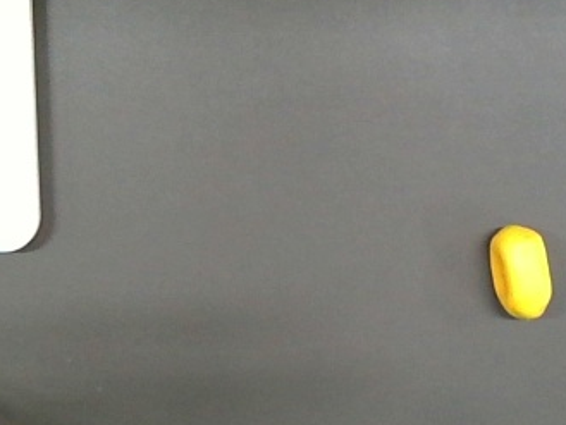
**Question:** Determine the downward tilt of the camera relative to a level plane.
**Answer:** 81 deg.

